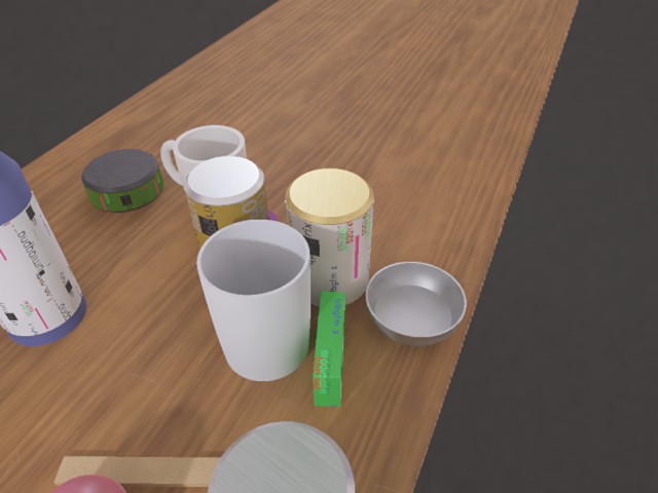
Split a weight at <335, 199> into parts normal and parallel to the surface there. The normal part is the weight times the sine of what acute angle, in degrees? approx. 90 degrees
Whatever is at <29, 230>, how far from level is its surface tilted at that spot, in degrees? approx. 90 degrees
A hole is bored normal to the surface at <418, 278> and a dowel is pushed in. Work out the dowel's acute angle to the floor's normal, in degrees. approx. 64 degrees
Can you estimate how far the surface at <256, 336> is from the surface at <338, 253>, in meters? approx. 0.100m
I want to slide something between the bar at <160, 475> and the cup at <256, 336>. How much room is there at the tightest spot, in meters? approx. 0.067m
